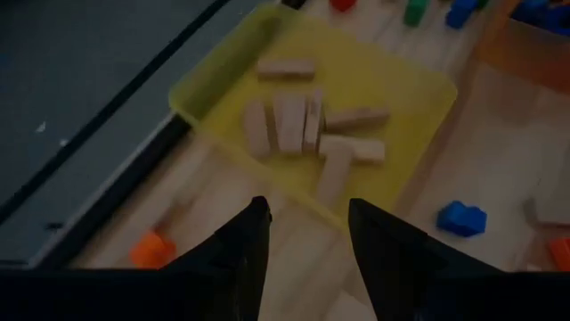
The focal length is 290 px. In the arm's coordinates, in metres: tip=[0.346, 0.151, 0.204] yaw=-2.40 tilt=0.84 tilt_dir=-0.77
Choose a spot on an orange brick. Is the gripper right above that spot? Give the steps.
Orange brick: at (152, 250)
Where the gripper would land: (311, 278)
Offset right in the image ≈ -0.155 m
Offset up in the image ≈ 0.023 m
Image right, in the arm's axes = (cos(yaw), sin(yaw)) = (cos(-2.40), sin(-2.40)) = (-0.737, -0.675)
Image up, in the arm's axes = (-sin(yaw), cos(yaw)) = (0.675, -0.737)
Move = offset right × image right + offset up × image up = -0.155 × (-0.737, -0.675) + 0.023 × (0.675, -0.737) = (0.130, 0.088) m
Goal = tip + move = (0.346, 0.151) + (0.130, 0.088) = (0.476, 0.239) m
Distance to move = √(0.130² + 0.088²) = 0.157 m
Lined up (within 0.02 m)? 0.157 ≥ 0.02, so no
